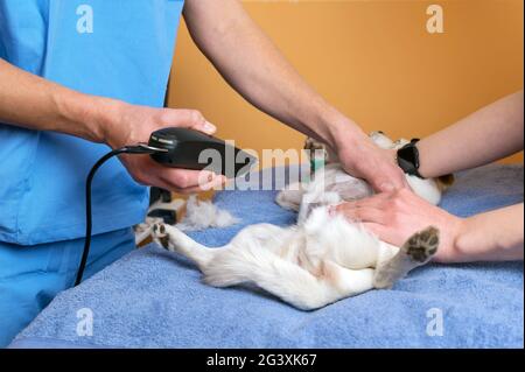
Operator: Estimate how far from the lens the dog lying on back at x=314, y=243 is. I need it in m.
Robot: 1.55 m
